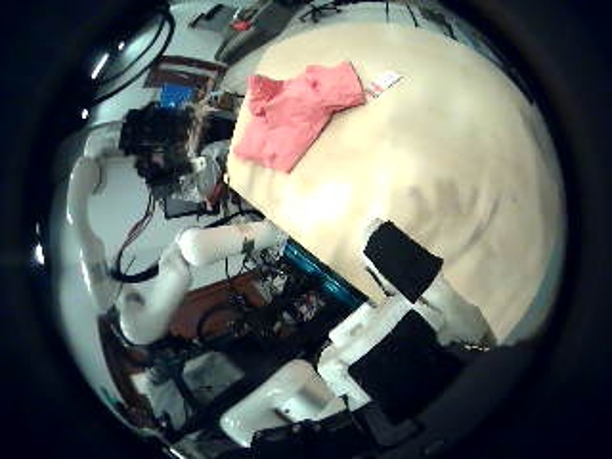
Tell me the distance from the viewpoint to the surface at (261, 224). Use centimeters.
46.6 cm.
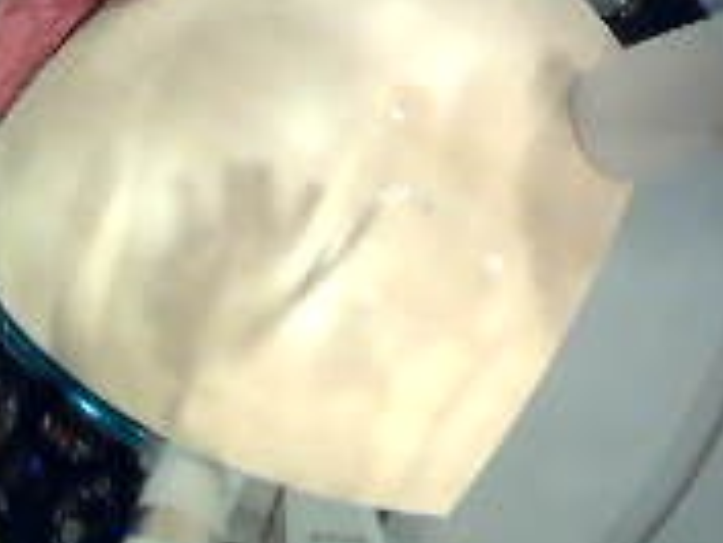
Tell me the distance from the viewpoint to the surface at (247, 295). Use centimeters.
27.3 cm.
